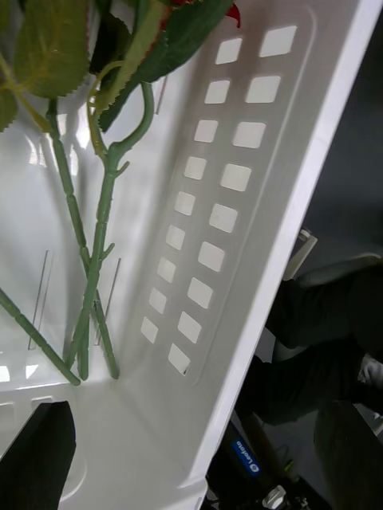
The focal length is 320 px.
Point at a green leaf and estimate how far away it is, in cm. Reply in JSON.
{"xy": [51, 50], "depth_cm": 12.5}
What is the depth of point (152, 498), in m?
0.185
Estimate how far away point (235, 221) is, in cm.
18.2
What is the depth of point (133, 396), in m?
0.246
